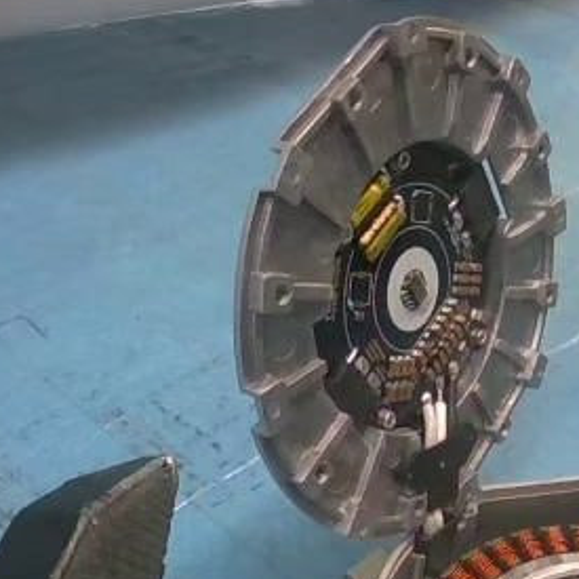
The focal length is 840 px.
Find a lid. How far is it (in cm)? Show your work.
Position in the image: (396, 289)
Endpoints: (362, 536), (432, 20)
Size in pixels = sqrt((432 - 362)**2 + (536 - 20)**2) = 521 px
Physical size ~ 8.9 cm
Depth = focal length * physical size / size in pixels = 840 * 8.9 / 521 = 14.3 cm
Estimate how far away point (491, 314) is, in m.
0.171
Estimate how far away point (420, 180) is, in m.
0.150
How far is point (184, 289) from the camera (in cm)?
30.5
